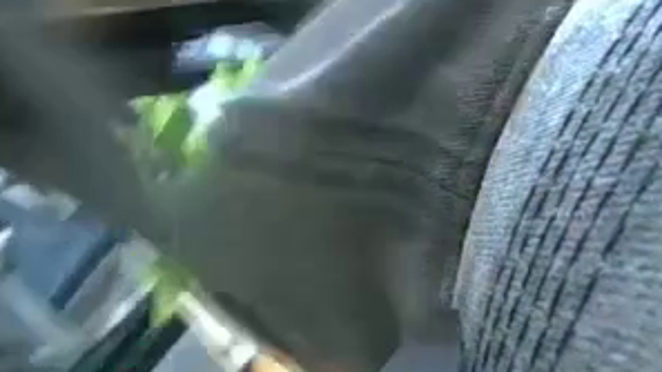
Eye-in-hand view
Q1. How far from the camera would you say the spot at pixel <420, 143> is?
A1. About 13 cm.

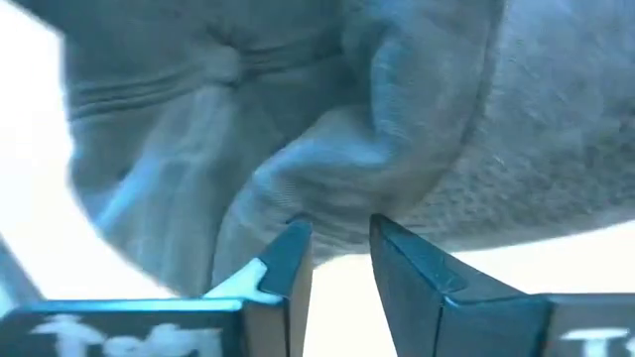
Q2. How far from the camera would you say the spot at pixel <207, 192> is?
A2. About 15 cm.

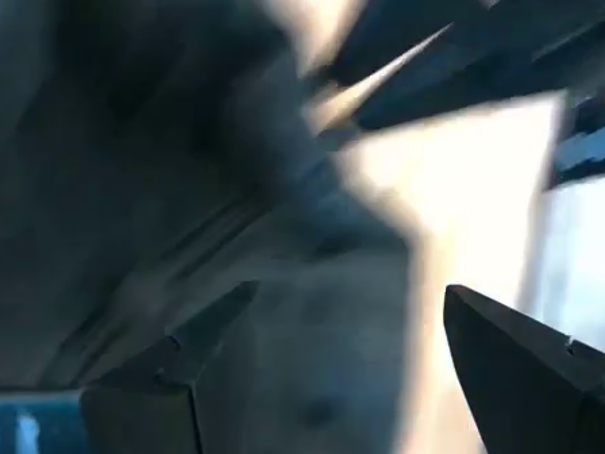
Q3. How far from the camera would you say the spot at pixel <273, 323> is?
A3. About 18 cm.

